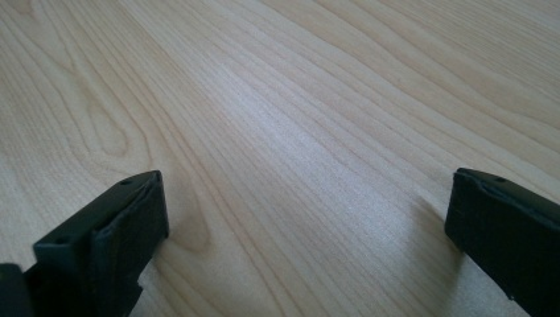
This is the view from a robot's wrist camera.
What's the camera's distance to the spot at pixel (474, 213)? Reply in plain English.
It's about 2.9 in away.
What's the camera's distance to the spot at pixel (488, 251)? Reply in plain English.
It's about 2.8 in away.
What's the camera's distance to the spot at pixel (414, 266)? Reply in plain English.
It's about 3.5 in away.
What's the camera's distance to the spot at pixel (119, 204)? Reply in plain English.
It's about 2.5 in away.
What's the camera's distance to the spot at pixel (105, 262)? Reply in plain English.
It's about 2.2 in away.
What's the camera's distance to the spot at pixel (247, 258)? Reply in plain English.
It's about 3.6 in away.
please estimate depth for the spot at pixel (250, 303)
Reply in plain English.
It's 3.4 in away.
